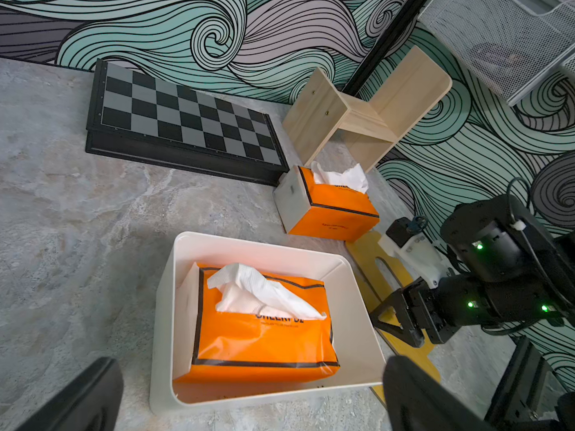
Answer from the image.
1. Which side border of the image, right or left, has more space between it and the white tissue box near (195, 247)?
Right.
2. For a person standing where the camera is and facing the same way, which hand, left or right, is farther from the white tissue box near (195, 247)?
Right.
